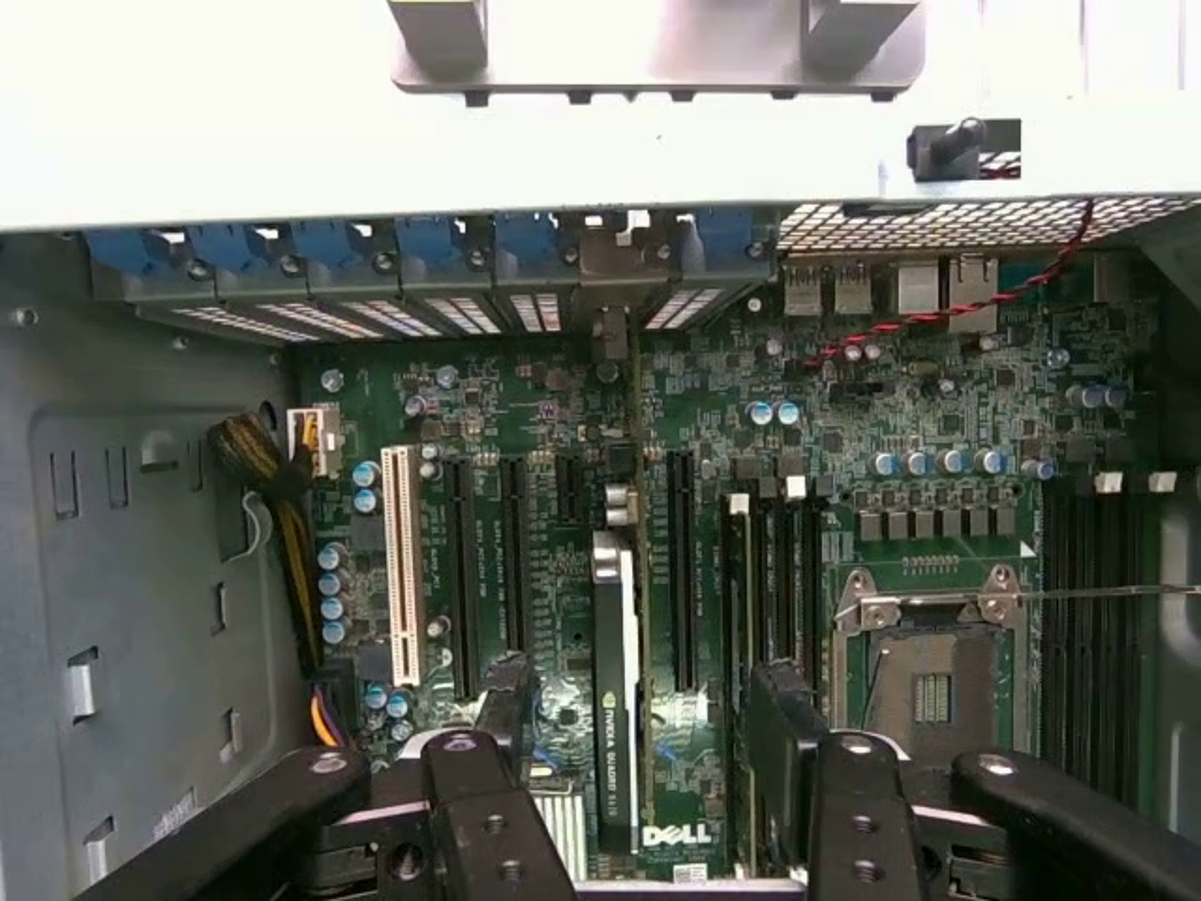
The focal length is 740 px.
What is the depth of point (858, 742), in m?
0.11
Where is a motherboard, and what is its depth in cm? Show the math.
Location: (665, 515)
Edge pixels: (323, 615), (1139, 534)
Apparent span = √((1139 - 323)² + (615 - 534)²) = 820 px
True span ≈ 30.8 cm
Depth = focal length · true span / apparent span = 740 · 30.8 / 820 = 27.8 cm
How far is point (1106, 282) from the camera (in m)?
0.25
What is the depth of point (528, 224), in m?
0.15
